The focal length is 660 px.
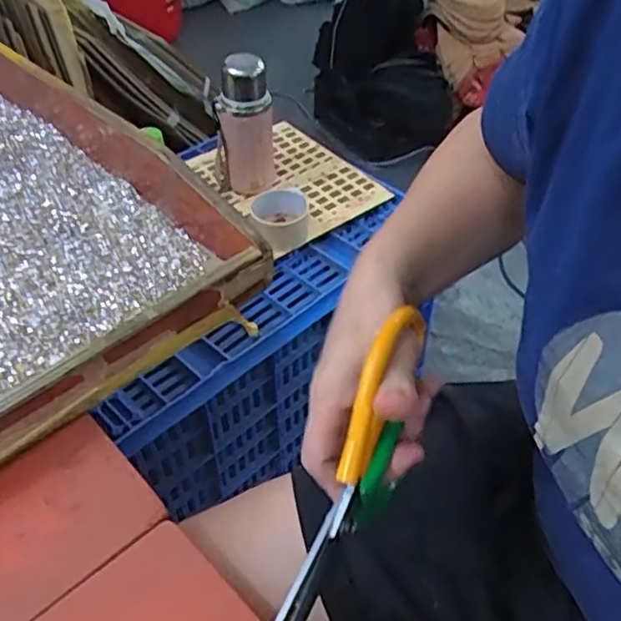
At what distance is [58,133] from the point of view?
25.08 inches

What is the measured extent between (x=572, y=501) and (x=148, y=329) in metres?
0.274

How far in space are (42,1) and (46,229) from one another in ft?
3.388

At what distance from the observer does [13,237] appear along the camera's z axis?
0.537 meters

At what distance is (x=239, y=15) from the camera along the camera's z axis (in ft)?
8.754

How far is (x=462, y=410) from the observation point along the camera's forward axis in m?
0.514

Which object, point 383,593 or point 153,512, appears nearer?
point 153,512

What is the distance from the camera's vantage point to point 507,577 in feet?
1.401

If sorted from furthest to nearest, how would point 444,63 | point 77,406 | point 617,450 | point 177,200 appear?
point 444,63 → point 177,200 → point 77,406 → point 617,450

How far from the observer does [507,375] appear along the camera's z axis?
54.44 inches

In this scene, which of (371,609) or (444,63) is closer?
(371,609)

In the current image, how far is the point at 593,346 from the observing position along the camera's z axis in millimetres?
278

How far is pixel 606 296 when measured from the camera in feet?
0.893

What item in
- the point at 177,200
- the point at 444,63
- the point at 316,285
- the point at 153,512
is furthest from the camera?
the point at 444,63

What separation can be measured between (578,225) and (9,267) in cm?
41.9

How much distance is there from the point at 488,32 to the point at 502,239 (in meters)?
1.591

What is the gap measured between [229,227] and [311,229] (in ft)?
1.653

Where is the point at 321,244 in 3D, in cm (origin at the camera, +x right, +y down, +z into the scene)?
(1.7, -10.1, 100.7)

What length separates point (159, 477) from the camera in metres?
0.859

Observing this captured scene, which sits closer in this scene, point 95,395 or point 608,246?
point 608,246

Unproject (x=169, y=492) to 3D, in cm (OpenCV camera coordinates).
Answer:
(-19.0, 24.3, 87.8)

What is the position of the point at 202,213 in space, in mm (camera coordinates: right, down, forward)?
(-86, -77, 518)
